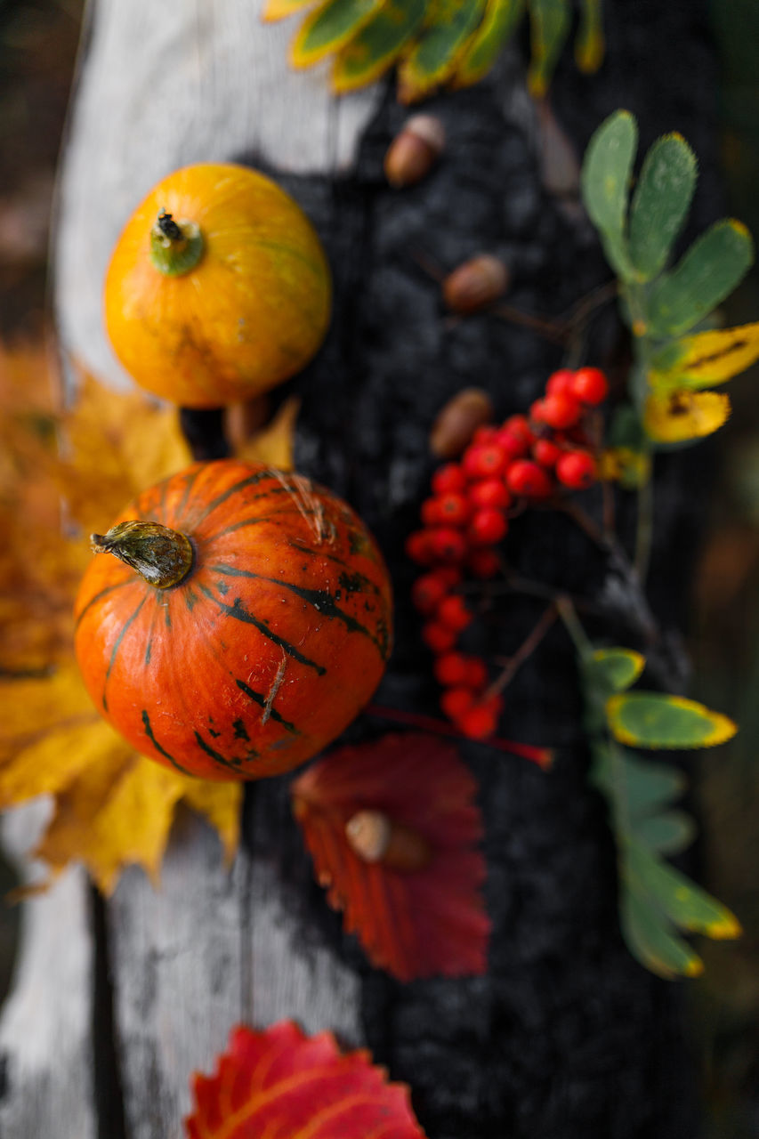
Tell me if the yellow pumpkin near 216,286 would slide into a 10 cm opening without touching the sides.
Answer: yep
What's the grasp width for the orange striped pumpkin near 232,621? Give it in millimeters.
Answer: 71 mm
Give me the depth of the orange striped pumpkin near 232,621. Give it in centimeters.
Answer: 20.2 cm
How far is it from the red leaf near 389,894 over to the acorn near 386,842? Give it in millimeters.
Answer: 19 mm
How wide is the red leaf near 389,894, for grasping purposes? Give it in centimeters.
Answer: 4.6 cm
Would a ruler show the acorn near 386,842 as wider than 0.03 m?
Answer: nope
